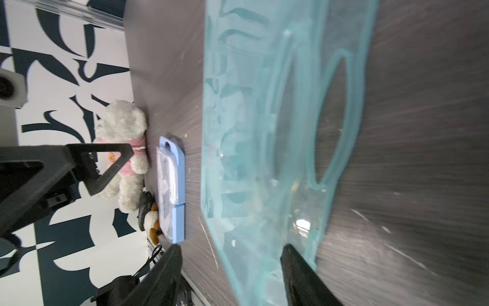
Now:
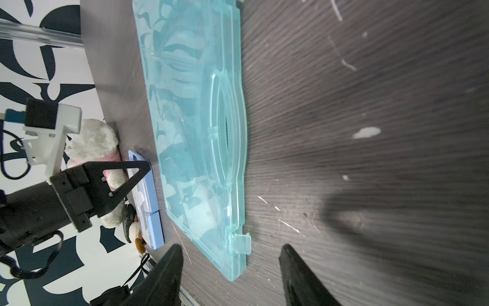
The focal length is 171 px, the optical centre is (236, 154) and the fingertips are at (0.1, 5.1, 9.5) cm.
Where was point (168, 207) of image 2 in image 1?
[203, 202]
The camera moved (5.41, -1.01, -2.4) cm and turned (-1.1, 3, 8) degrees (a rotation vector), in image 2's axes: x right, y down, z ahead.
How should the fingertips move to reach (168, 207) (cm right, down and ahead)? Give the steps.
Match in image 1: (203, 202)
Lens distortion: small
Without the rotation = (203, 202) rotated by (1.1, -3, -8) degrees = (201, 204)
Shift in x = 201 - 168 = 33 px
Pixels from centre = 201 - 236 = -35 px
Depth = (focal length * move right - pixels from centre * move ahead) / shift = (171 * 5.41 - (-35) * (-2.4)) / 33 = (925.11 - 84) / 33 = 841.11 / 33 = 25.5 cm
Right of the camera: about -10.0 cm
Down from the camera: about 7.4 cm
From the fingertips = (right, down, depth) - fingertips = (-10.0, 7.4, 25.5) - (0.1, 5.1, 9.5) = (-10.1, 2.3, 16.0) cm
Between the fingers? no
